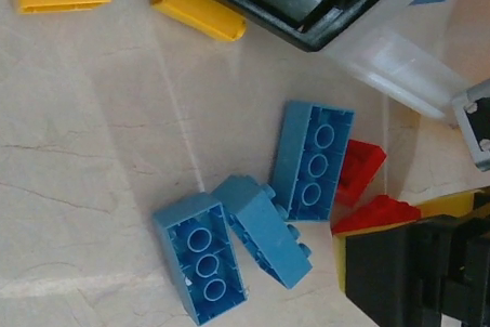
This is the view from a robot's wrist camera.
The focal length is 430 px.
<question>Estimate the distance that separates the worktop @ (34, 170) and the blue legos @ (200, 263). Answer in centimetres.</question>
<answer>Around 9.2 cm.</answer>
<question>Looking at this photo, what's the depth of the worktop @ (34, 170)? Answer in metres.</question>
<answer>Around 0.188 m.</answer>
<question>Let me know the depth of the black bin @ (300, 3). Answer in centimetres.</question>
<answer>Around 17.6 cm.</answer>
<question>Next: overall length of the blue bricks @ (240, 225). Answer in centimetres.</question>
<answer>Around 7.0 cm.</answer>
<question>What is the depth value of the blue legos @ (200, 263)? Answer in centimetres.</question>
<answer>Around 22.2 cm.</answer>
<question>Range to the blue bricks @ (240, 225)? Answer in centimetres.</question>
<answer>Around 21.7 cm.</answer>
